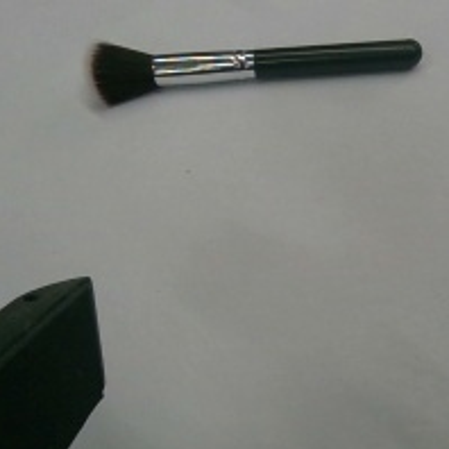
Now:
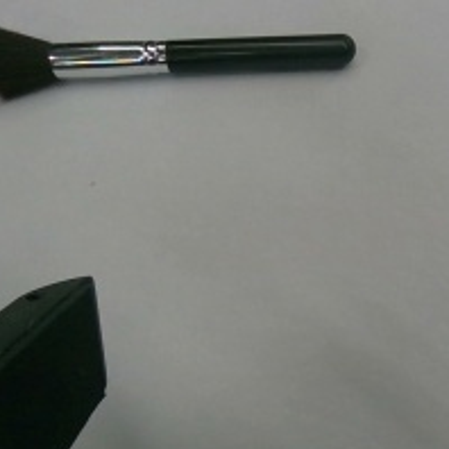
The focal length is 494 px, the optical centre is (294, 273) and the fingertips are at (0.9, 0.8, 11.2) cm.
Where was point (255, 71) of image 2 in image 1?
[330, 75]
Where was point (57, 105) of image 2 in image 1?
[154, 109]
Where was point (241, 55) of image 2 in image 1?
[319, 60]
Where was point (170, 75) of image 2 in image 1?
[255, 80]
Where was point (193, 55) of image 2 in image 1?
[278, 61]
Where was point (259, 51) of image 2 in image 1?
[335, 56]
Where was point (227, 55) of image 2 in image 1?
[307, 60]
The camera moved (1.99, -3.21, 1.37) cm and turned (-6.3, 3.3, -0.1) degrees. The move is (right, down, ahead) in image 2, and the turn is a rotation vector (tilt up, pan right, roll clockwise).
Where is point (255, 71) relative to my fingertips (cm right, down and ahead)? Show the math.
Same point in image 1: (330, 75)
Lens distortion: small
Corrected for the turn = (330, 75) rotated by (6.3, -3.3, 0.1) degrees = (303, 9)
Parallax in y = 9 - 71 = -62 px
Pixels from centre = 9 - 273 = -264 px
Depth = (focal length * move down - pixels from centre * move ahead) / parallax = (494 * (-3.21) - (-264) * 1.37) / (-62) = (-1585.74 - (-361.68)) / (-62) = -1224.06 / (-62) = 19.7 cm
Right of the camera = (x - centre x) * depth / focal length = (255 - 294) * 19.7 / 494 = -1.6 cm
Down from the camera = (y - centre y) * depth / focal length = (71 - 273) * 19.7 / 494 = -8.1 cm
Offset = (right, down, depth) - fingertips = (-1.6, -8.1, 19.7) - (0.9, 0.8, 11.2) = (-2.5, -8.9, 8.5) cm
Is that point where the fingertips would close? no
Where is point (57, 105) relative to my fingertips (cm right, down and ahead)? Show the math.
Same point in image 1: (154, 109)
Lens distortion: small
Corrected for the turn = (154, 109) rotated by (6.3, -3.3, 0.1) degrees = (116, 42)
Parallax in y = 42 - 105 = -63 px
Pixels from centre = 42 - 273 = -231 px
Depth = (focal length * move down - pixels from centre * move ahead) / parallax = (494 * (-3.21) - (-231) * 1.37) / (-63) = (-1585.74 - (-316.47)) / (-63) = -1269.27 / (-63) = 20.1 cm
Right of the camera = (x - centre x) * depth / focal length = (57 - 294) * 20.1 / 494 = -9.6 cm
Down from the camera = (y - centre y) * depth / focal length = (105 - 273) * 20.1 / 494 = -6.8 cm
Offset = (right, down, depth) - fingertips = (-9.6, -6.8, 20.1) - (0.9, 0.8, 11.2) = (-10.5, -7.6, 8.9) cm
Is that point where the fingertips would close? no
